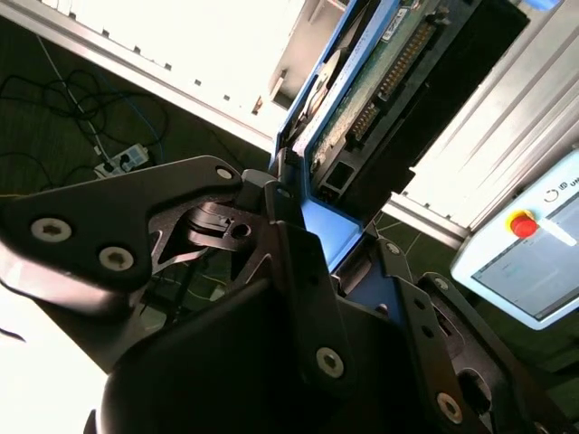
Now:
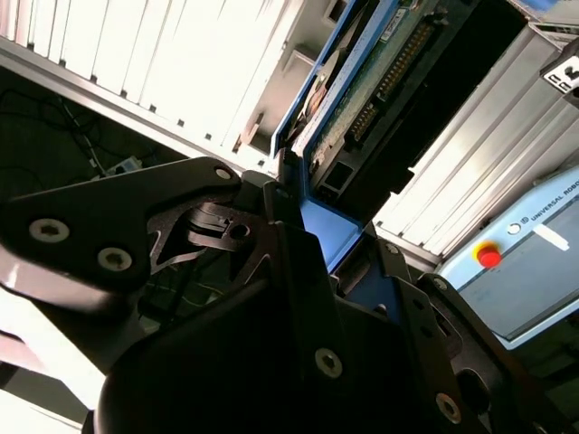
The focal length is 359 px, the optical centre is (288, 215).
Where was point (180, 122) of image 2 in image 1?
[197, 82]
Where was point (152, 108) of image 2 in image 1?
[167, 66]
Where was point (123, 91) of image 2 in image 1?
[136, 48]
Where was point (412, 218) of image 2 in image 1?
[440, 187]
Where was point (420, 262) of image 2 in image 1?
[446, 235]
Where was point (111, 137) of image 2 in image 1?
[116, 124]
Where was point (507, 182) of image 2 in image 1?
[543, 146]
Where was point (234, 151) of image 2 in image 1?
[254, 113]
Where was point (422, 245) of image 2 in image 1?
[449, 217]
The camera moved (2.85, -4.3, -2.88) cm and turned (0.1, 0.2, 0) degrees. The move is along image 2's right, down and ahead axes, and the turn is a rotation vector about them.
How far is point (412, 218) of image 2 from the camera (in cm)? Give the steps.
Match in image 1: (440, 187)
Lens distortion: small
Without the rotation = (440, 187) rotated by (-0.1, -0.2, 0) degrees = (439, 188)
Parallax in y = 188 - 218 = -30 px
Pixels from centre = 188 - 215 = -27 px
Depth = (focal length * move down - pixels from centre * move ahead) / parallax = (359 * (-4.3) - (-27) * (-2.88)) / (-30) = (-1543.7 - 77.76) / (-30) = -1621.46 / (-30) = 54.0 cm
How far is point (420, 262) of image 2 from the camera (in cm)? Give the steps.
Match in image 1: (446, 235)
Lens distortion: small
Without the rotation = (446, 235) rotated by (-0.1, -0.2, 0) degrees = (445, 236)
Parallax in y = 236 - 262 = -26 px
Pixels from centre = 236 - 215 = 21 px
Depth = (focal length * move down - pixels from centre * move ahead) / parallax = (359 * (-4.3) - 21 * (-2.88)) / (-26) = (-1543.7 - (-60.48)) / (-26) = -1483.22 / (-26) = 57.0 cm
